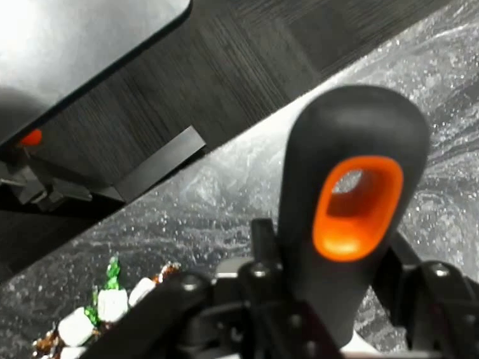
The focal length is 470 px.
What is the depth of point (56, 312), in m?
0.341
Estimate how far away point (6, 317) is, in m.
0.339
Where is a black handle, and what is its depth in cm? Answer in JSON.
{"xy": [357, 117], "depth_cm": 11.3}
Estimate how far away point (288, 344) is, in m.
0.090
